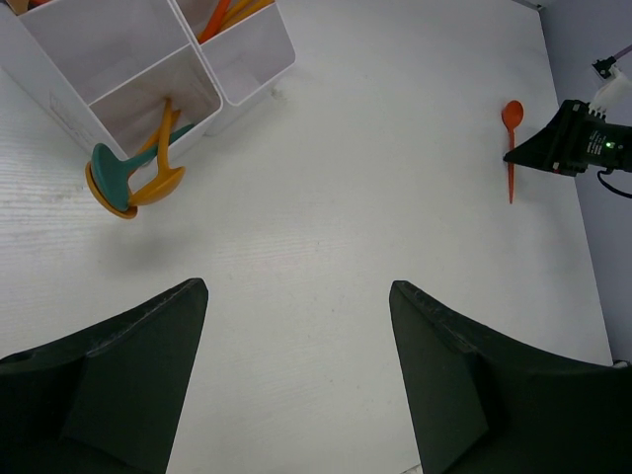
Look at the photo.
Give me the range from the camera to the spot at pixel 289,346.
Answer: 0.387 m
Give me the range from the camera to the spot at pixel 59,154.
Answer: 0.312 m
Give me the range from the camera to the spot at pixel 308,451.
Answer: 0.380 m
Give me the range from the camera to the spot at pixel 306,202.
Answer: 0.422 m
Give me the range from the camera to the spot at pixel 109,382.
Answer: 0.080 m
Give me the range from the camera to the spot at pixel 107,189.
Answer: 0.211 m
